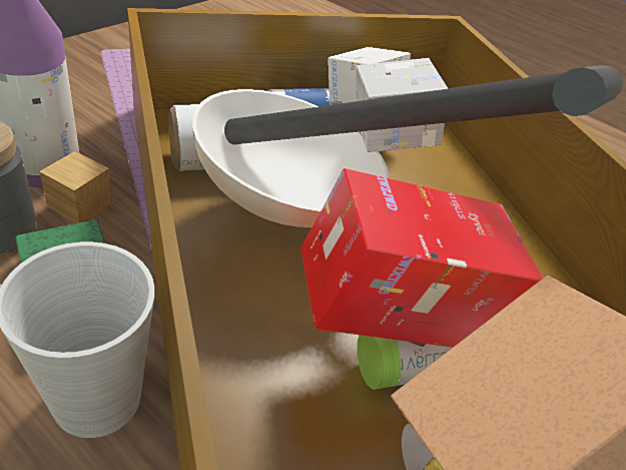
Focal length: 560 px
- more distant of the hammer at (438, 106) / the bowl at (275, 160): the bowl
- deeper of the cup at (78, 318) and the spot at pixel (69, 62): the spot at pixel (69, 62)
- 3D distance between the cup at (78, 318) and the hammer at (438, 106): 29 centimetres
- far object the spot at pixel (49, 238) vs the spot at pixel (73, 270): the spot at pixel (49, 238)
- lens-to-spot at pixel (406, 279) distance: 33 centimetres
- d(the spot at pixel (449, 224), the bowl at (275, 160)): 24 centimetres
